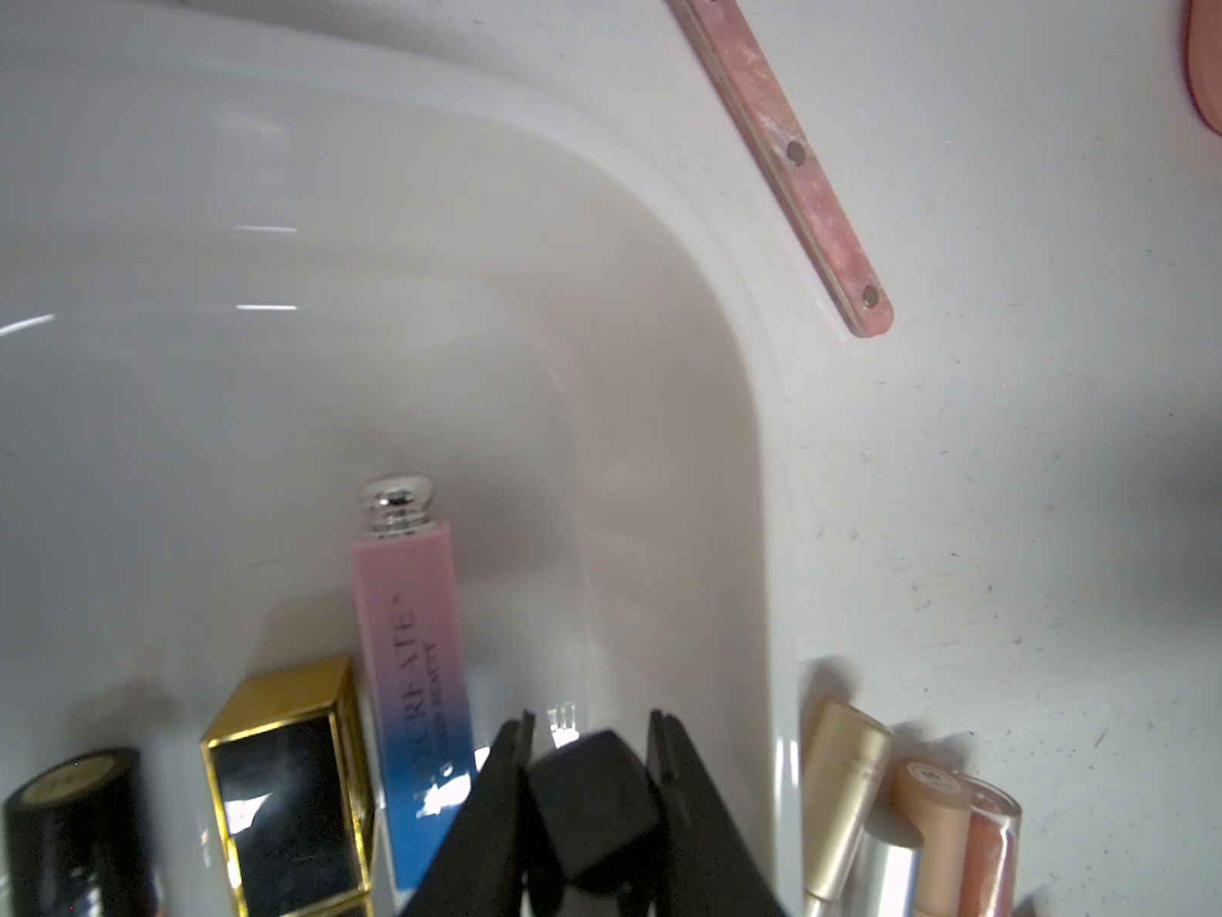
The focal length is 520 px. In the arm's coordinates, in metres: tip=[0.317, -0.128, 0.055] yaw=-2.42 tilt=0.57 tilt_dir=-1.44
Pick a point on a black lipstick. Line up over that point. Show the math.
Black lipstick: at (596, 801)
Where the gripper would land: (593, 739)
Gap right in the image: about -0.007 m
Gap up in the image: about 0.005 m, after correcting for the viewing angle (in raw pixels, the point is below the landing spot)
Image right, in the arm's axes = (cos(yaw), sin(yaw)) = (cos(-2.42), sin(-2.42)) = (-0.751, -0.661)
Image up, in the arm's axes = (-sin(yaw), cos(yaw)) = (0.661, -0.751)
Move = gap right * image right + gap up * image up = -0.007 * (-0.751, -0.661) + 0.005 * (0.661, -0.751) = (0.009, 0.001) m
Target = tip + move = (0.317, -0.128) + (0.009, 0.001) = (0.326, -0.127) m
Length of the move = sqrt(0.009^2 + 0.001^2) = 0.009 m
Lined up already (within 0.02 m)? 0.009 < 0.02, so yes
